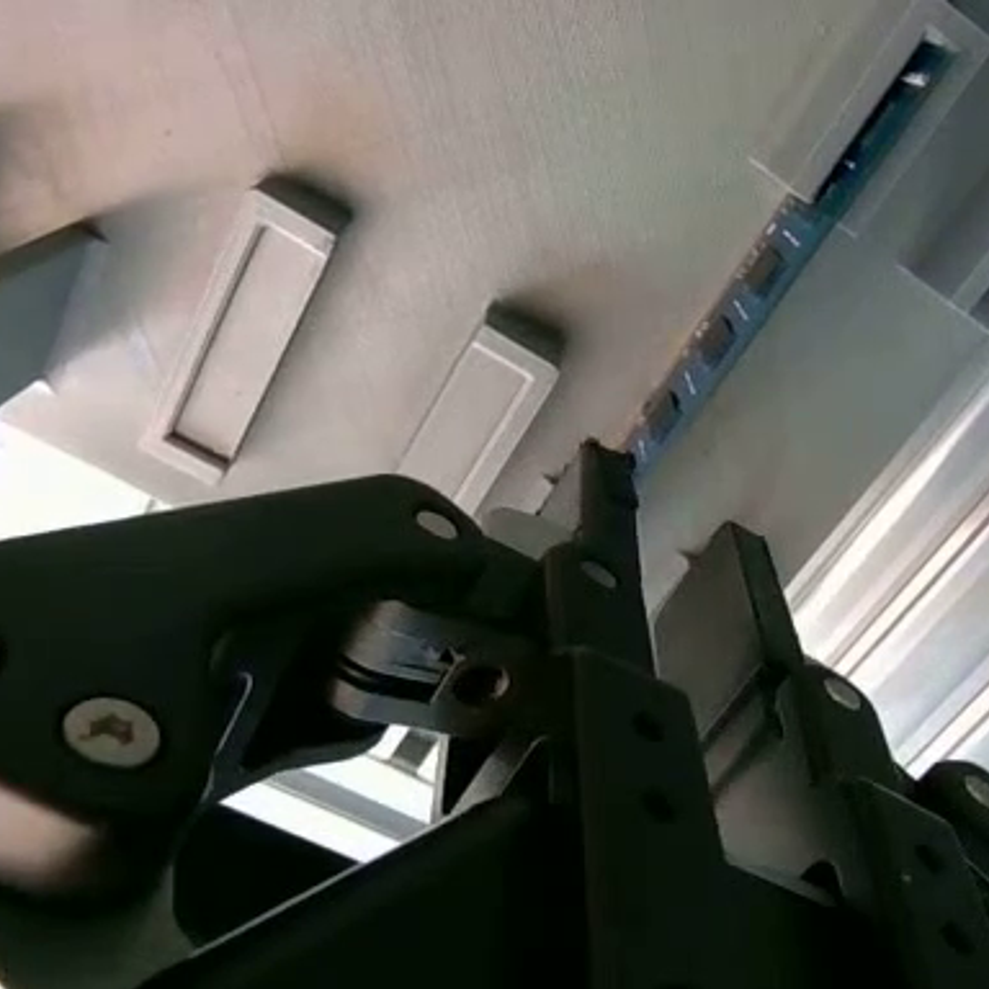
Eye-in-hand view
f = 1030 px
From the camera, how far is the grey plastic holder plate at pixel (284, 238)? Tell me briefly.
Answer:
Roughly 18.5 cm.
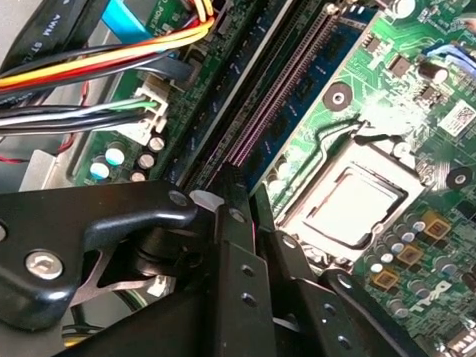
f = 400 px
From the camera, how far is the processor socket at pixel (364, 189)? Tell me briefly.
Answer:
Roughly 18.0 cm.
